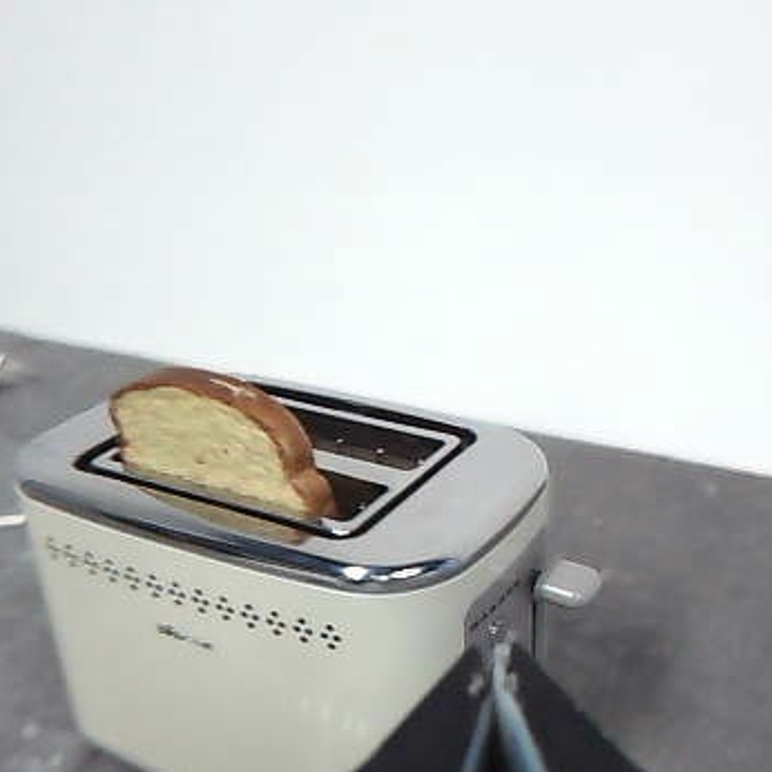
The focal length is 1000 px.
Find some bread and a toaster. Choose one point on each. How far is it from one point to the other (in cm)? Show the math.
Bread: at (193, 425), depth ≈ 43.9 cm
Toaster: at (246, 645), depth ≈ 43.5 cm
Difference in the image plane ≈ 9.9 cm
Depth difference = 43.9 - 43.5 = 0.4 cm
Total distance = √(difference in the image plane² + depth difference²) = √(9.9² + 0.4²) = 9.9 cm
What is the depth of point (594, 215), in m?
0.801
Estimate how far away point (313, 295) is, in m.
0.947
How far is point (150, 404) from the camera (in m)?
0.445
